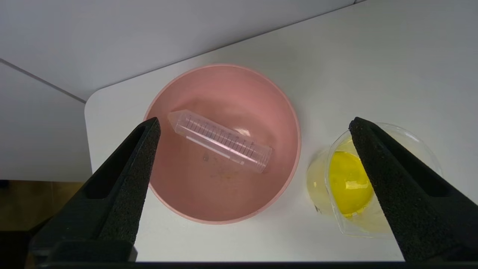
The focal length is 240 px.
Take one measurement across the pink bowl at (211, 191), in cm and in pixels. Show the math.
Actual size ~ 15.1 cm
Edge pixels: (218, 64), (229, 223)
Size in the image = sqrt((229 - 218)**2 + (223 - 64)**2) = 159 px
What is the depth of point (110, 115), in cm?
32.6
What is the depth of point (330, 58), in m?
0.31
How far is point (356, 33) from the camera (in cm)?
31.9
